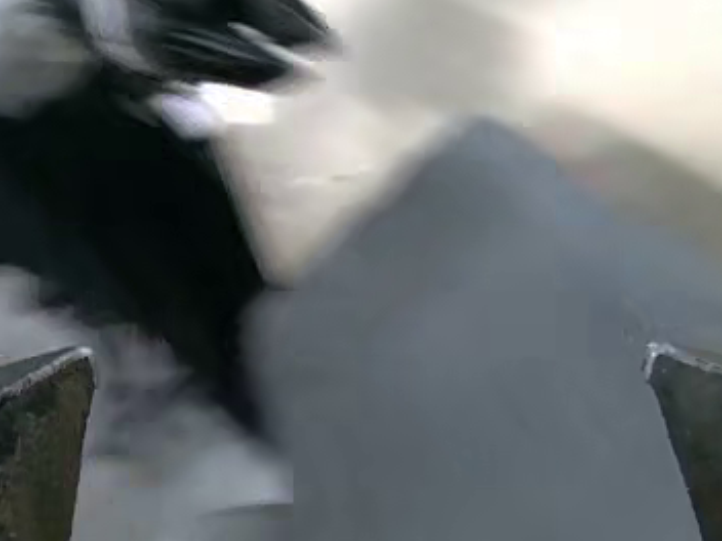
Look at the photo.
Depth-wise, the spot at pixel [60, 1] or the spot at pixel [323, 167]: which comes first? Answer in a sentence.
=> Between the spot at pixel [60, 1] and the spot at pixel [323, 167], the one more in the foreground is the spot at pixel [60, 1].
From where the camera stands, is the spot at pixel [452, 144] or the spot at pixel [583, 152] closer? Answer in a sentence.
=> Out of the spot at pixel [452, 144] and the spot at pixel [583, 152], closest to the camera is the spot at pixel [583, 152].
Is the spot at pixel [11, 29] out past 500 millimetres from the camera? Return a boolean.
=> False
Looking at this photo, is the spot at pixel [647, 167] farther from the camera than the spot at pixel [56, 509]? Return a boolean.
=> True
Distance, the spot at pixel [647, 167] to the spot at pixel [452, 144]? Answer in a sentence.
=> The segment joining the spot at pixel [647, 167] and the spot at pixel [452, 144] has a length of 96 millimetres.
